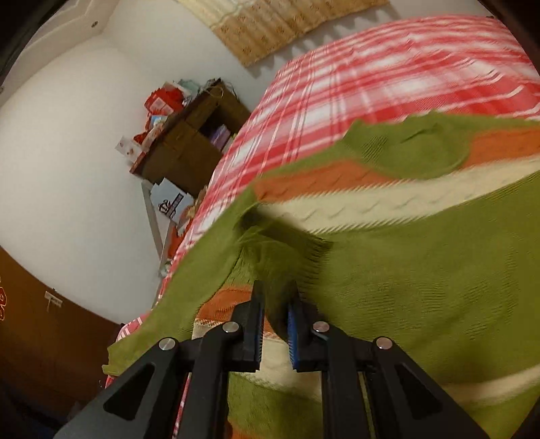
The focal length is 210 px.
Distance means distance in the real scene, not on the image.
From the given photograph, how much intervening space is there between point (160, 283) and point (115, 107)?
171.4 cm

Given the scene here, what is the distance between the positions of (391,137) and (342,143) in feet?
0.199

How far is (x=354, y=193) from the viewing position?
0.566 feet

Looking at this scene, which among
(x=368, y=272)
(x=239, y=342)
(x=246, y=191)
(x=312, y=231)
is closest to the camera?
(x=239, y=342)

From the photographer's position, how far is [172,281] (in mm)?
267

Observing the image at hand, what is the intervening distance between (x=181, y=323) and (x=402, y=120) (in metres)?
0.349

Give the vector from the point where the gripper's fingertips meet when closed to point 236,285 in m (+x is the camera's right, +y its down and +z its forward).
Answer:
(-0.033, 0.012, 0.054)

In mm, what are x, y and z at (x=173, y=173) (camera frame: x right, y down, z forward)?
(-739, -445, 1401)

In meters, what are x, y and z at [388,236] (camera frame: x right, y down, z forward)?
(0.087, 0.003, 0.137)

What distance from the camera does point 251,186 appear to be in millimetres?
270

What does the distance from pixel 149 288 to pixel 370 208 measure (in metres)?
1.729

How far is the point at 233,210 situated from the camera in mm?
272

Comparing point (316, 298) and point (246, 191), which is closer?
point (316, 298)

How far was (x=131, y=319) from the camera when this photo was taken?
4.051 ft

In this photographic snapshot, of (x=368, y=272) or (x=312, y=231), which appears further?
(x=312, y=231)

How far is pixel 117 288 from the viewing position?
3.952 ft

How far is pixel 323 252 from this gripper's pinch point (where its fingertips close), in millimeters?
53

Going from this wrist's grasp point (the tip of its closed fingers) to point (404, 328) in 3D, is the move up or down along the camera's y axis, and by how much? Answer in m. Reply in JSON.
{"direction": "down", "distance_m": 0.022}

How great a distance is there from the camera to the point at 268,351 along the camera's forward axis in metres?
0.142

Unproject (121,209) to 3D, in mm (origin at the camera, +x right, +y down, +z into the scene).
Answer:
(-1200, -182, 1331)

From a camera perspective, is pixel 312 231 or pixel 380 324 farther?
pixel 312 231

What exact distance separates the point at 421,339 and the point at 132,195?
186.1 centimetres

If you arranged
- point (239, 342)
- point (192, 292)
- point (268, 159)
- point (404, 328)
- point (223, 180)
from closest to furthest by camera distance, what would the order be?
point (239, 342)
point (404, 328)
point (192, 292)
point (268, 159)
point (223, 180)

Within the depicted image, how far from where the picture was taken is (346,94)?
0.952ft

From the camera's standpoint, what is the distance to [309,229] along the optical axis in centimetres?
17.8

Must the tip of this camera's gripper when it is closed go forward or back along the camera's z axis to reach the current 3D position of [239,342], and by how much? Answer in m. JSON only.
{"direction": "back", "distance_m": 0.055}

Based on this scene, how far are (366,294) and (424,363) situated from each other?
2.52 inches
